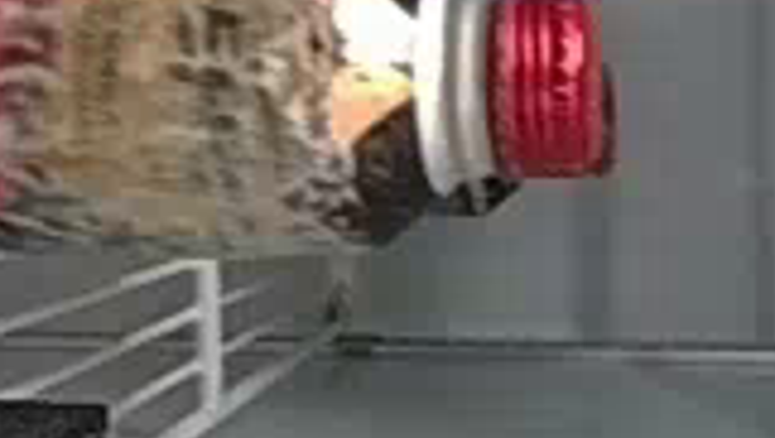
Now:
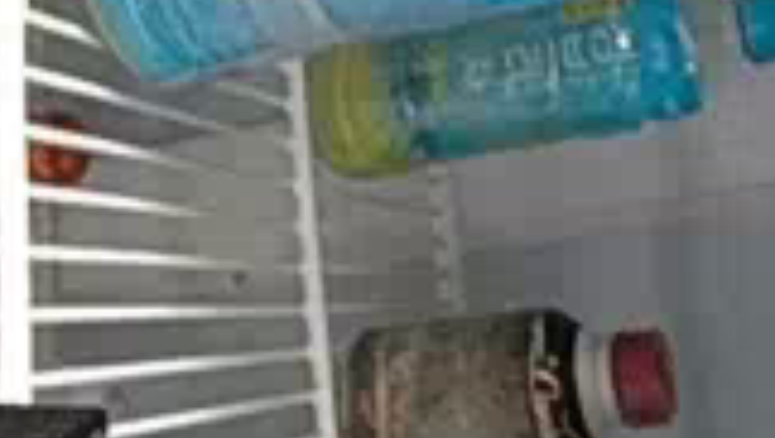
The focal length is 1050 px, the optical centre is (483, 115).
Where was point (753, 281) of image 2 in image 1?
[674, 44]
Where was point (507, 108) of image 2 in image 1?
out of view
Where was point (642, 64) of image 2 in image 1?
out of view
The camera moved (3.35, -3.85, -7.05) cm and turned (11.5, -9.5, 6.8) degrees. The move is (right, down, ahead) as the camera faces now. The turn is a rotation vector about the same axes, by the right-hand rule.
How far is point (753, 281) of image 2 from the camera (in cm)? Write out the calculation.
Same point in image 1: (674, 44)
Lens distortion: small
Without the rotation = (674, 44) rotated by (-11.5, 9.5, -6.8) degrees = (865, 223)
Parallax in x = 865 - 753 = 112 px
Pixels from centre = 865 - 483 = 382 px
Depth = (focal length × move right - pixels from centre × move ahead) / parallax = (1050 × 3.35 - 382 × (-7.05)) / 112 = (3517.5 - (-2693.1)) / 112 = 6210.6 / 112 = 55.5 cm
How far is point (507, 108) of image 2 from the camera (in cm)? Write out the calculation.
Same point in image 1: out of view, so can't triangulate
Depth ≈ 42.0 cm
